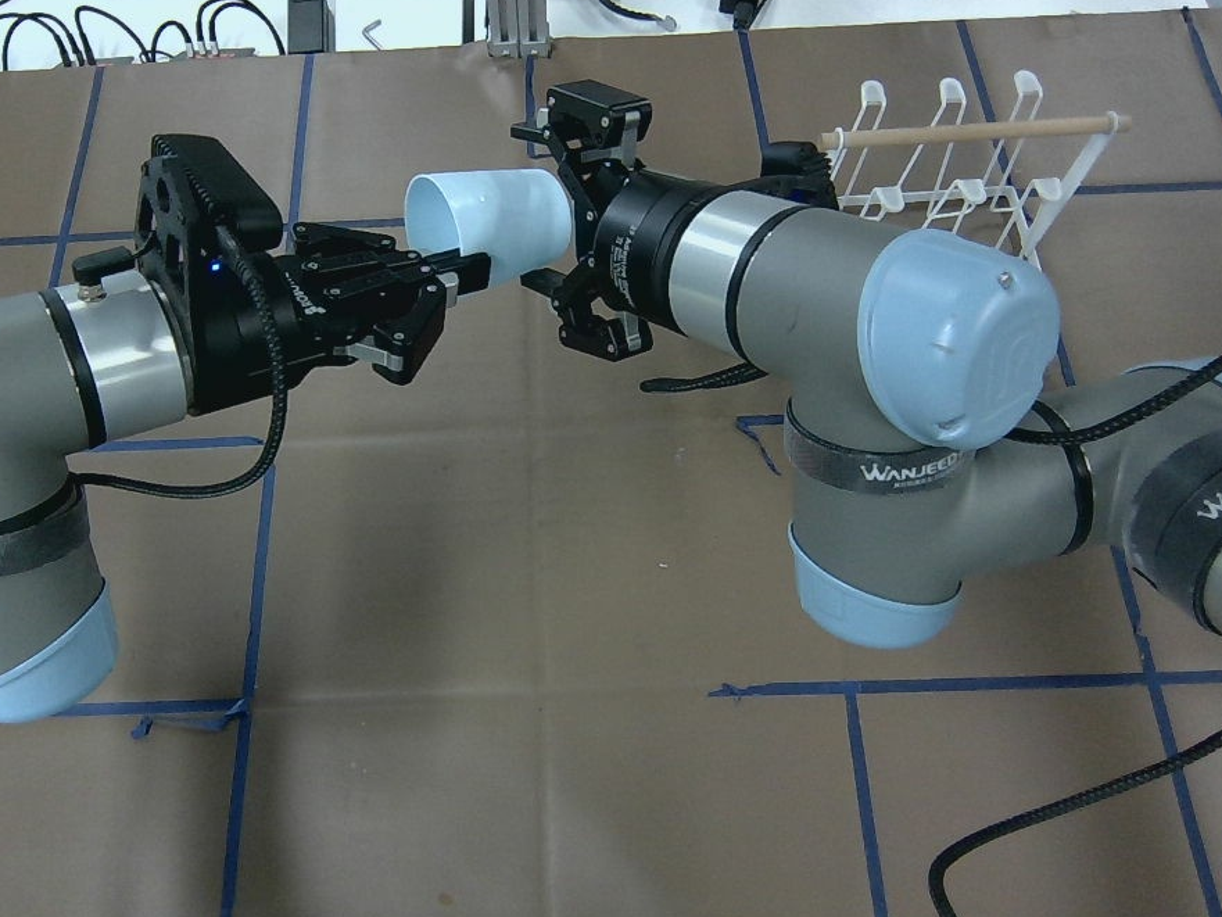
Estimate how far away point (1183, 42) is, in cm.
103.3
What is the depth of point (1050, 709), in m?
0.763
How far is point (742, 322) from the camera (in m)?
0.419
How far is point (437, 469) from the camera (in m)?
0.873
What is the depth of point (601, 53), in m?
1.067
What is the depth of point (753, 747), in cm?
76.4
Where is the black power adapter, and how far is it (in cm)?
(310, 22), 120.5 cm
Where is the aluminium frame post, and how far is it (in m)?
(515, 7), 1.006 m
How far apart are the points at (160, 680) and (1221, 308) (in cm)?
101.0
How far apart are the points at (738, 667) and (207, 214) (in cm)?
56.5
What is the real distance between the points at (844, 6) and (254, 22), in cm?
73.1
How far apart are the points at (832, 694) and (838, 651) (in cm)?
3.6
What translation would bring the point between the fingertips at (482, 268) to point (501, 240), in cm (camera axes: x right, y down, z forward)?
1.1, -1.6, 0.1
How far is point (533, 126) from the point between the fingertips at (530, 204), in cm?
5.3
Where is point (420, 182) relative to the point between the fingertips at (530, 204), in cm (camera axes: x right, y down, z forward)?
-6.6, -0.9, -1.9
